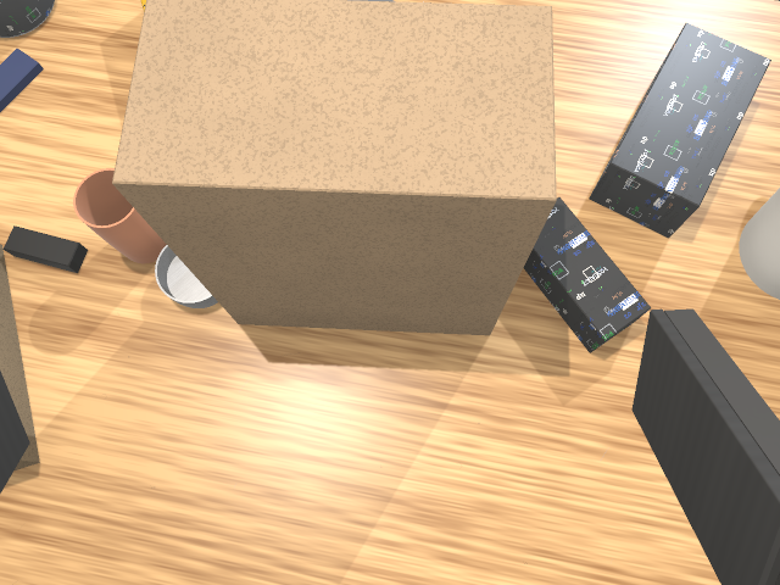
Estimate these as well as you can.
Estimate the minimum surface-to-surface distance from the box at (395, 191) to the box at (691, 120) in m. 0.078 m
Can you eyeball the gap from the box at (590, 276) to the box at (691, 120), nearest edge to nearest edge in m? 0.036 m
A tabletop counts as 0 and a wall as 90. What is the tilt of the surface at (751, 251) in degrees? 86°
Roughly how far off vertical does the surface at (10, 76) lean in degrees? 90°
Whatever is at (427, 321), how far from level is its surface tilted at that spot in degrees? 90°
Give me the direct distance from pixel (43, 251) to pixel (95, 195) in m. 0.073 m
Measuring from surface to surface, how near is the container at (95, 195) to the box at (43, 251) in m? 0.025 m
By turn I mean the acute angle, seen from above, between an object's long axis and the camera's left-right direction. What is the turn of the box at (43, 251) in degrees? 16°
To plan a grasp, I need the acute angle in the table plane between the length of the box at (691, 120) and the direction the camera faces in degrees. 34°
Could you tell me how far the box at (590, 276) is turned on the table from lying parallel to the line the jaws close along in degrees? 59°
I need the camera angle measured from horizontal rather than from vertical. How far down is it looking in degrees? 73°
